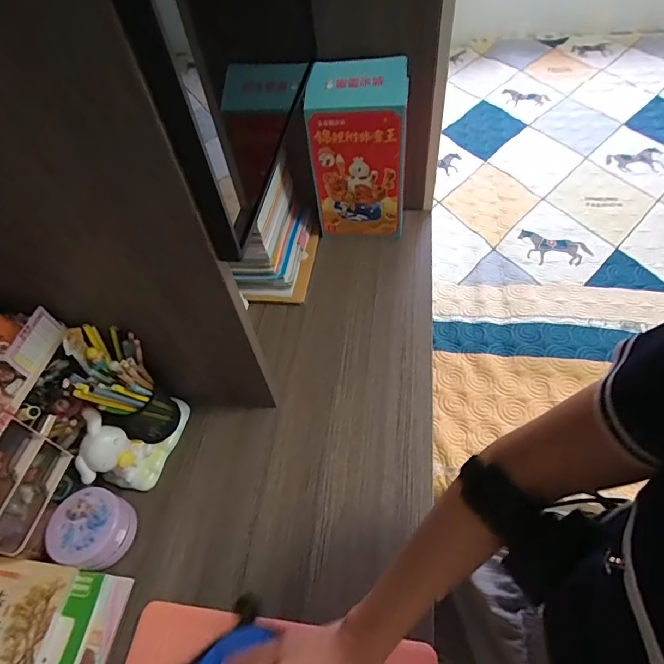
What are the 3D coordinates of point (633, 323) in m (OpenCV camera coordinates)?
(0.675, -0.019, 0.965)

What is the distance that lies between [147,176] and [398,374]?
429 millimetres

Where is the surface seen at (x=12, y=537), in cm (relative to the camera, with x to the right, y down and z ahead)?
(-34.2, 22.0, 46.1)

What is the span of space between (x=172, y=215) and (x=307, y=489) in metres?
0.367

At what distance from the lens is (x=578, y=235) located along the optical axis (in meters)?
1.146

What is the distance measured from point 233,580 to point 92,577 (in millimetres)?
163

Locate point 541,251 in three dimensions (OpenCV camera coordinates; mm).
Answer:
(542, -208, 1114)

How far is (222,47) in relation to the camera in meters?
0.653

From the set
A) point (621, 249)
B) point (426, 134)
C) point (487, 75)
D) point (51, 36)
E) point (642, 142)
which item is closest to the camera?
point (51, 36)

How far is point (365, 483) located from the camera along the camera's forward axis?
0.549 meters

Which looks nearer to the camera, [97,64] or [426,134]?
[97,64]

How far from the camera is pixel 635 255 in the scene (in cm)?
108.3

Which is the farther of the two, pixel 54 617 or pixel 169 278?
pixel 54 617

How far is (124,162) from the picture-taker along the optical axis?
32.4 centimetres

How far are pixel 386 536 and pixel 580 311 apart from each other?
75.9cm

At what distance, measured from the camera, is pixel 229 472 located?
57.1 centimetres

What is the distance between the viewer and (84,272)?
439 mm

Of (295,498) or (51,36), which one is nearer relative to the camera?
(51,36)

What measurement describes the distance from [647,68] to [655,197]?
0.921 metres

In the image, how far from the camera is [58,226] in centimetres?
39.1

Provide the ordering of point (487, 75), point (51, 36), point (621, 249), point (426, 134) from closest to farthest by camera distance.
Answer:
1. point (51, 36)
2. point (426, 134)
3. point (621, 249)
4. point (487, 75)

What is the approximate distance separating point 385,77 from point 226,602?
2.353 feet

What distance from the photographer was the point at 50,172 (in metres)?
0.342
